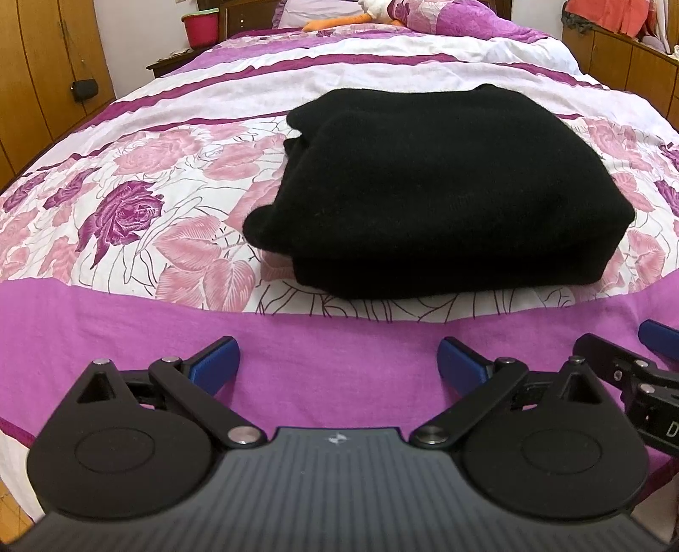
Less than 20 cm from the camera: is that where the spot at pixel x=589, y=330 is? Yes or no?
Yes

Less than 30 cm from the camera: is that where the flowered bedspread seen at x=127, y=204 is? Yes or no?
Yes

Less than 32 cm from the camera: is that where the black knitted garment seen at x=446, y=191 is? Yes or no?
Yes

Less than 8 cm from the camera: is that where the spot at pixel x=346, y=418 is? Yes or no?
No

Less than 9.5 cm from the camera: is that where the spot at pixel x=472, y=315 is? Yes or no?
No

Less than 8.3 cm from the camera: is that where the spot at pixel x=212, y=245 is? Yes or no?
No

